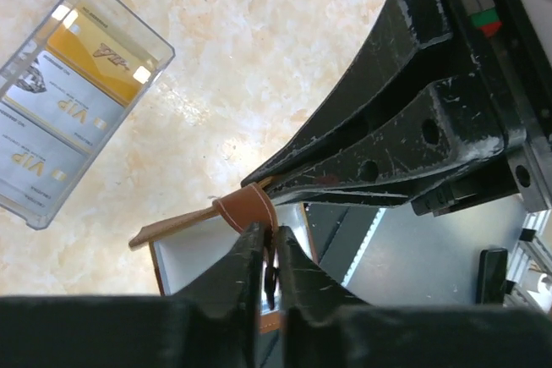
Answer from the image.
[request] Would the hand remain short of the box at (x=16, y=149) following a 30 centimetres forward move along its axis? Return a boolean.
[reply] False
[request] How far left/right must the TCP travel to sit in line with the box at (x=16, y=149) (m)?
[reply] For the box at (x=16, y=149): 0.223 metres to the left.
